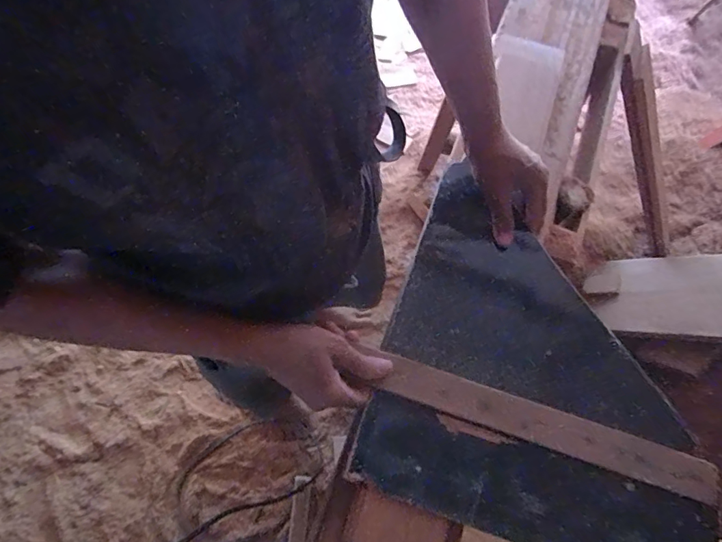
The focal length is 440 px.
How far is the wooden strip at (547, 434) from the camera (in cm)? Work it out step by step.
Endpoints: (391, 374), (718, 486)
Physical size ≈ 35.0 cm
Size in pixels = √((718 − 391)² + (486 − 374)²) = 346 px
Depth = focal length × physical size ÷ size in pixels = 440 × 35.0 ÷ 346 = 44.5 cm
